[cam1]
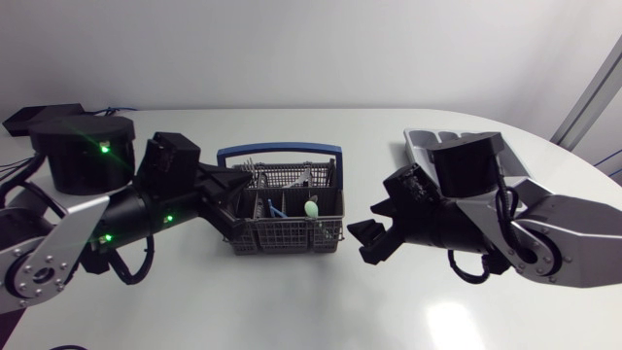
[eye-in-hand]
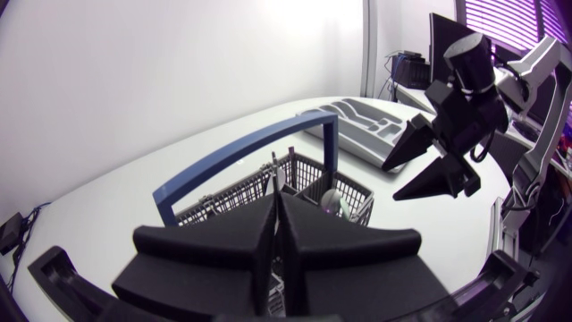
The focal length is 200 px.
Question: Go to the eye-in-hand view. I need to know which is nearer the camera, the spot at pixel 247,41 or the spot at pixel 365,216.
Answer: the spot at pixel 365,216

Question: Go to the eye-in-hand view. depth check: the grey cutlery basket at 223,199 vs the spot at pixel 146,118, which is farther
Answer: the spot at pixel 146,118

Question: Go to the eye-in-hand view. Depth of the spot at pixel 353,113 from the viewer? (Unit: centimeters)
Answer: 68.9 cm

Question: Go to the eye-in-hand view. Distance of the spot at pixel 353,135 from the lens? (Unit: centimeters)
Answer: 57.0 cm

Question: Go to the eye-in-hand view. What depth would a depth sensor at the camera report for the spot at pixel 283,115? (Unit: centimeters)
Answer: 77.5 cm

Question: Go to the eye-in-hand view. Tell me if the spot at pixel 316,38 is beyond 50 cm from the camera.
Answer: yes

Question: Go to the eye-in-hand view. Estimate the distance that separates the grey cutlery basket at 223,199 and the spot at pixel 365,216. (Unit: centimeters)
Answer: 19.1 cm

